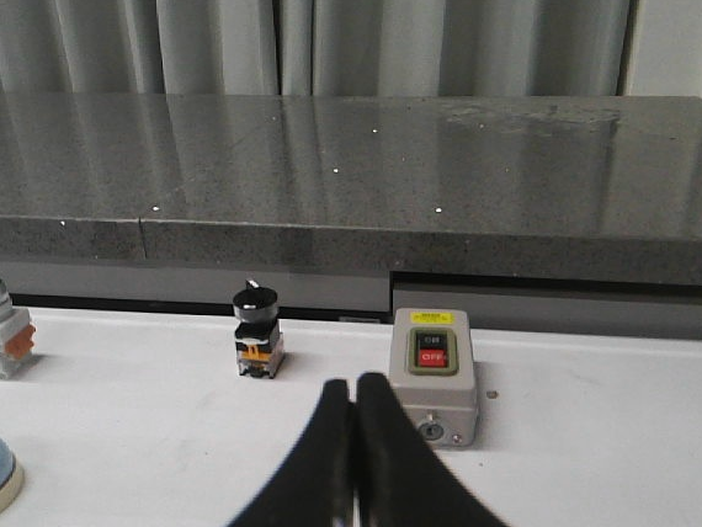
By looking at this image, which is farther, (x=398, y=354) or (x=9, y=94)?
(x=9, y=94)

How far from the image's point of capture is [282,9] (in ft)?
3.379

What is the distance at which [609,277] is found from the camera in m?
0.496

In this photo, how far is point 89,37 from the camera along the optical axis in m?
1.093

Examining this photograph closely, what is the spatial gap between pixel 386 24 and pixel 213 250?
693 millimetres

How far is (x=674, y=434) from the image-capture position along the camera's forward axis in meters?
0.419

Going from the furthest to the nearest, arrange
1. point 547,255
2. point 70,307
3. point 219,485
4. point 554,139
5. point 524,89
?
point 524,89
point 554,139
point 70,307
point 547,255
point 219,485

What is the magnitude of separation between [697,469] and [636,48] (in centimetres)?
82.9

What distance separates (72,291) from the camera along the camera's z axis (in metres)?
0.604

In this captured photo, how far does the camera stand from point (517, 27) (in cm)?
103.1

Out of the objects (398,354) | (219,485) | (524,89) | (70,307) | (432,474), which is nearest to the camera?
(432,474)

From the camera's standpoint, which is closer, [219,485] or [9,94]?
[219,485]

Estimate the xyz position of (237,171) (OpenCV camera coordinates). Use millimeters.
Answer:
(-127, -102, 673)

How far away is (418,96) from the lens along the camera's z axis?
1096mm

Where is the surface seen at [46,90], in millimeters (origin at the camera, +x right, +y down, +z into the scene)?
(-577, -328, 1156)

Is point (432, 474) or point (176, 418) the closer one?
point (432, 474)

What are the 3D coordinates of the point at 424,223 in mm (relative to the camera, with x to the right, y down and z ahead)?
(64, -35, 522)

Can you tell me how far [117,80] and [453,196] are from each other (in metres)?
0.817

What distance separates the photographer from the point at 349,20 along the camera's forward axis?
104.3 cm

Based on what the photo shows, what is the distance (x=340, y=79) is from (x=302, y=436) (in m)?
1.056

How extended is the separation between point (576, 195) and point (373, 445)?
0.547 m

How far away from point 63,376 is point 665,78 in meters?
1.007

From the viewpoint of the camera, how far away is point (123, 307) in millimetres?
600
